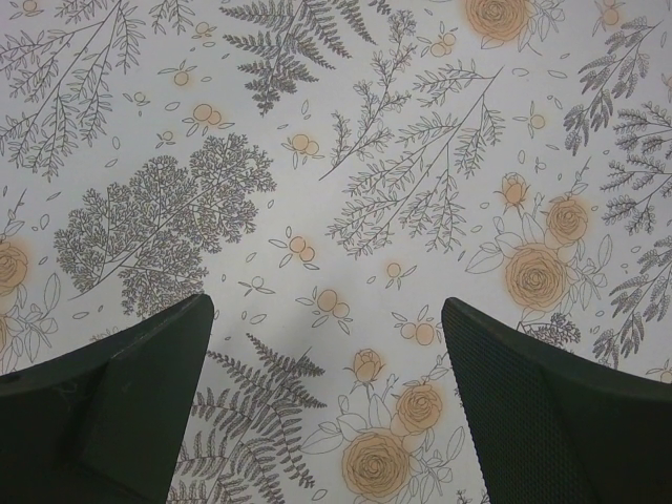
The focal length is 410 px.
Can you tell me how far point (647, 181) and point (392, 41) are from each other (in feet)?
0.608

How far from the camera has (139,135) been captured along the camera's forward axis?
9.34 inches

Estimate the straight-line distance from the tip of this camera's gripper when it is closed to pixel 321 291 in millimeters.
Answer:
90

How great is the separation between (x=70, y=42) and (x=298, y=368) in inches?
9.11

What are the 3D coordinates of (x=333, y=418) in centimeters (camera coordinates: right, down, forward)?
(0.3, 9.3, 23.5)

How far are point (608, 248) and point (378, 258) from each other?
0.147m

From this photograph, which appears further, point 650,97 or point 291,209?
point 650,97

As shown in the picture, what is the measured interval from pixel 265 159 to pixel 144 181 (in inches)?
2.77

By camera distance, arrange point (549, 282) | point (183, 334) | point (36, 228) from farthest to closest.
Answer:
1. point (549, 282)
2. point (36, 228)
3. point (183, 334)

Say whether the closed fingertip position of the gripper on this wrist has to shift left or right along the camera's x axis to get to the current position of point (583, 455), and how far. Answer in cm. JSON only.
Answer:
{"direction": "right", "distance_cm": 4.3}

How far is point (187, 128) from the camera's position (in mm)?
240

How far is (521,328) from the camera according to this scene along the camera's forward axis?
248mm

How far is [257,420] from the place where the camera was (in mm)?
232

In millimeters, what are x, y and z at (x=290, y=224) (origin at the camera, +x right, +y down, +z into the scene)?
(-22, -18, 241)

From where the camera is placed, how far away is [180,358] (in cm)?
12.1

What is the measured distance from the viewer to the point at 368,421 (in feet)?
0.777

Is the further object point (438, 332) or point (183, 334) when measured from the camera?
point (438, 332)

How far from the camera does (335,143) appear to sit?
246 mm

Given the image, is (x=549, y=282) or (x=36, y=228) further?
(x=549, y=282)

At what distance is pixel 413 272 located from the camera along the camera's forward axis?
0.244 m

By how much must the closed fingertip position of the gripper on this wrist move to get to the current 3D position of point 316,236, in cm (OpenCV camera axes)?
(-0.5, -2.9, 9.2)

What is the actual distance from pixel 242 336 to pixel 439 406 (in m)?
0.122

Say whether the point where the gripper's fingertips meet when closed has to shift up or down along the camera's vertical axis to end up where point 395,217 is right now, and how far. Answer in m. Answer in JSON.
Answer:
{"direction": "up", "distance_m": 0.041}

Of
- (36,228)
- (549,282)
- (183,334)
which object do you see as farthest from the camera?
(549,282)

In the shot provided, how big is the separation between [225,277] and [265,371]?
58 millimetres

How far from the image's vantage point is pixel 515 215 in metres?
0.252

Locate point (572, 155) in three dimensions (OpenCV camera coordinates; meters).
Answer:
(0.155, -0.063, 0.257)
